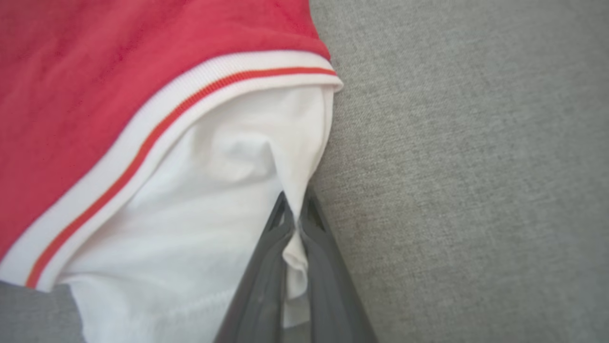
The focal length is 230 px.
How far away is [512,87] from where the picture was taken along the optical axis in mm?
96

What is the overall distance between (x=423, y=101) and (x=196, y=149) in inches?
3.80

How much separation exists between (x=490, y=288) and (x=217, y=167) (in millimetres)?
112

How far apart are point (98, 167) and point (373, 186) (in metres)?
0.11

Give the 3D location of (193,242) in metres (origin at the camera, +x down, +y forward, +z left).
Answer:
(0.021, 0.093, 0.045)

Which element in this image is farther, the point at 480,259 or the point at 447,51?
the point at 447,51

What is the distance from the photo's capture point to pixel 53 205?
90mm

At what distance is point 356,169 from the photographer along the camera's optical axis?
0.318 ft

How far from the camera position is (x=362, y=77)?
0.11 m

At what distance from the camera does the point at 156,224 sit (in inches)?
3.70

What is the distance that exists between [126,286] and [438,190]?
129mm

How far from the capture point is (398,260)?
8.7 cm

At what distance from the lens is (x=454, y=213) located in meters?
0.09

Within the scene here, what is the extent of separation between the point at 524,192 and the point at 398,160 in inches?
1.89

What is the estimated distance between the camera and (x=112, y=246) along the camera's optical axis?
92 mm

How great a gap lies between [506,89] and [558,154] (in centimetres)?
3.3

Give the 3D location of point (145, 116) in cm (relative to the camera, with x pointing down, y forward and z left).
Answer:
(-2.9, 9.0, 6.2)

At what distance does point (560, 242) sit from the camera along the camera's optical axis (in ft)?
0.26

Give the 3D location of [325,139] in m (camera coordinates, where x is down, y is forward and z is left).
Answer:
(-0.022, 0.099, -0.009)
